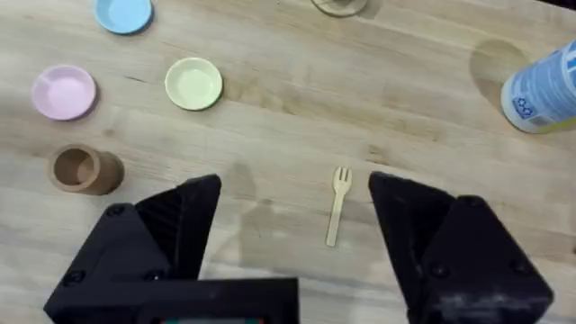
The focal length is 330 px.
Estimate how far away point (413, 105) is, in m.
0.52
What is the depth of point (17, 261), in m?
0.41
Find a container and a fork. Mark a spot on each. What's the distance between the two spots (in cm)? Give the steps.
Container: at (84, 169), depth ≈ 42.1 cm
Fork: at (337, 216), depth ≈ 46.5 cm
Difference in the image plane ≈ 33.8 cm
Depth difference = 46.5 − 42.1 = 4.4 cm
Straight-line distance = √(difference in the image plane² + depth difference²) = √(33.8² + 4.4²) = 34.1 cm
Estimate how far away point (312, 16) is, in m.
0.53
